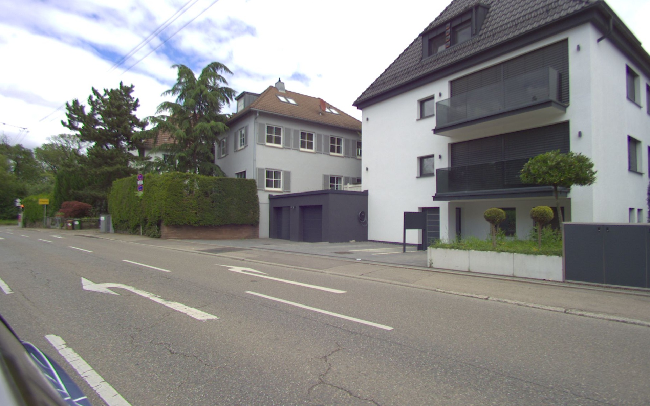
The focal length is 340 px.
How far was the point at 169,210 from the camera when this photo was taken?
18.3m

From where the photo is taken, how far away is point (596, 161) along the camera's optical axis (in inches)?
326

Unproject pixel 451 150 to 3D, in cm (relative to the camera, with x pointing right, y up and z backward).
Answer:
(562, 213, -1439)

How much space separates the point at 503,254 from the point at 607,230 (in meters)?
1.99

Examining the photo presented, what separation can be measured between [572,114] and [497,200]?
4050 mm

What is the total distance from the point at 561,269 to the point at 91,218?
4439cm

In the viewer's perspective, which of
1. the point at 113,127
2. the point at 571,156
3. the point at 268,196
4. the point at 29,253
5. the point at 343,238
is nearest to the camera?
the point at 571,156

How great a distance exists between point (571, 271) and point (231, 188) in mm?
17118

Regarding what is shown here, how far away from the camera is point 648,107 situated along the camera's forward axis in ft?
45.1

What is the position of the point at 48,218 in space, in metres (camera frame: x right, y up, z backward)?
(-30.25, -1.82, -37.59)

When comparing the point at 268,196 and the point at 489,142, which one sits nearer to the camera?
the point at 489,142

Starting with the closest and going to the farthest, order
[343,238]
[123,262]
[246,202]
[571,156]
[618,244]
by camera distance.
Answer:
[618,244], [571,156], [123,262], [343,238], [246,202]

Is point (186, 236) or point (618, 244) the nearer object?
point (618, 244)

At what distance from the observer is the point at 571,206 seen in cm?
1159

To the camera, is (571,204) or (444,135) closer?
(571,204)

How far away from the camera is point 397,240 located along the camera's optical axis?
1644 cm

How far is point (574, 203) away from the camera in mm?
11565

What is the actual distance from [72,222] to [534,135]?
37874 millimetres

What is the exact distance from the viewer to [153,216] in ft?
62.1

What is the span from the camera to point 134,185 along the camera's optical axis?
20.9 metres

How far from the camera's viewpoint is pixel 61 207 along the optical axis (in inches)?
1478

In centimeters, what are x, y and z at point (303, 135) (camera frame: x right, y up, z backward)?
(-134, 509, -2680)

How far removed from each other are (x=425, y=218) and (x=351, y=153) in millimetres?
13953
